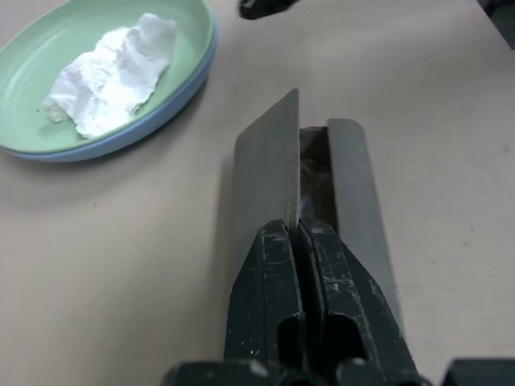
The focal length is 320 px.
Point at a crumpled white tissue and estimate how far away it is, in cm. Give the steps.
Location: (109, 76)
Opposite edges: (69, 117), (176, 27)
Size in the image = √((176 - 69)² + (117 - 27)²) = 140 px
True size ≈ 9.9 cm
Distance = focal length · true size / size in the image = 320 · 9.9 / 140 = 22.6 cm
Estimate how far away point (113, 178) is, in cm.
20.5
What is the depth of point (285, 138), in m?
0.129
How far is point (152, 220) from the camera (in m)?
0.184
